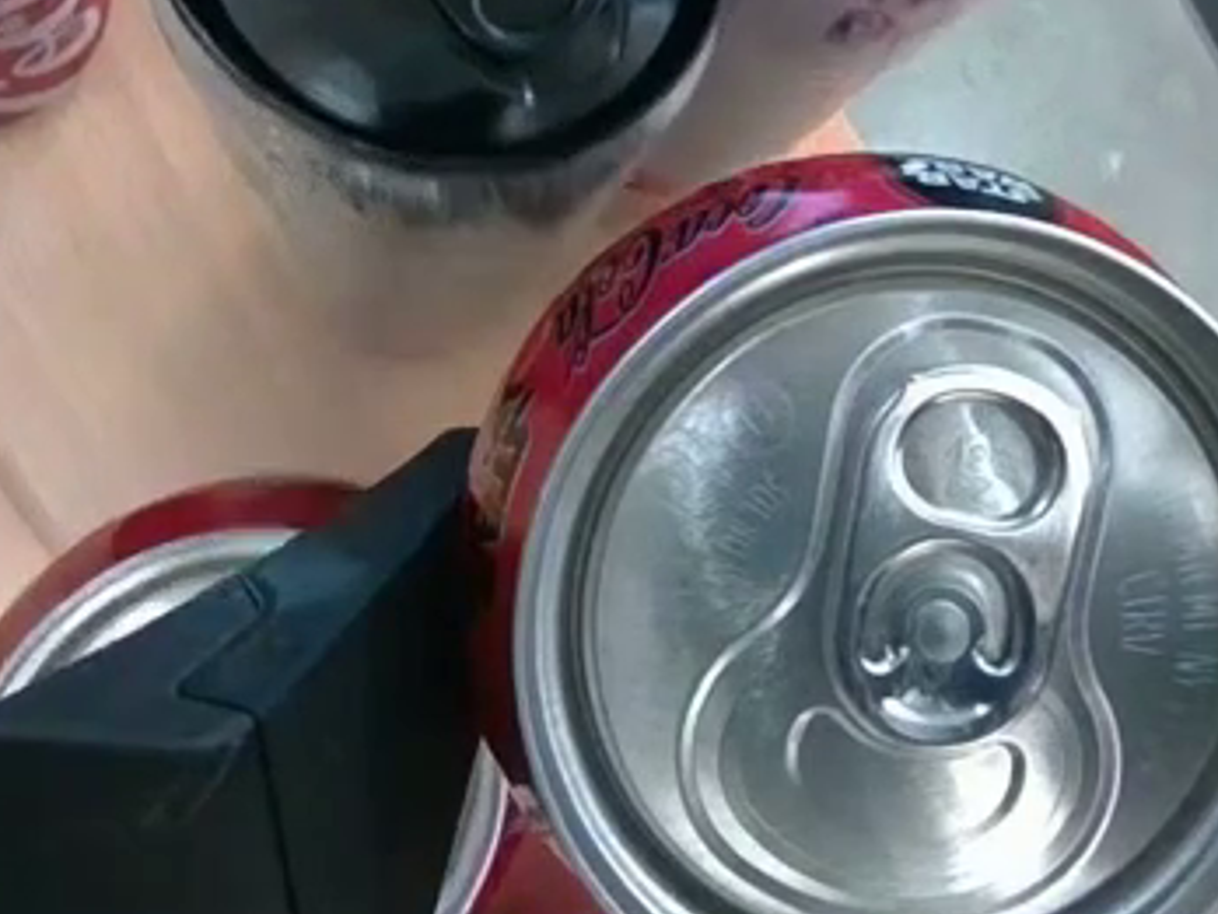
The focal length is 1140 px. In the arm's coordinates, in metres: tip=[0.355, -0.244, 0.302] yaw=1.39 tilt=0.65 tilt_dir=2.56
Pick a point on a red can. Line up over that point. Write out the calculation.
Red can: pixel (918, 551)
Going straight down, the gripper lands at: (889, 493)
Error right in the picture ≈ -0.011 m (measured in the arm's xy plane; from this camera angle, the point appears right of the landing spot)
Error up in the picture ≈ -0.006 m
Picture right, in the arm's axes = (cos(yaw), sin(yaw)) = (cos(1.39), sin(1.39)) = (0.180, 0.984)
Picture up, in the arm's axes = (-sin(yaw), cos(yaw)) = (-0.984, 0.180)
Move = error right × picture right + error up × picture up = -0.011 × (0.180, 0.984) + (-0.006) × (-0.984, 0.180) = (0.004, -0.012) m
Goal = tip + move = (0.355, -0.244) + (0.004, -0.012) = (0.359, -0.256) m
Distance to move = √(0.004² + (-0.012)²) = 0.013 m
Lined up before the move (within 0.02 m)? 0.013 < 0.02, so yes
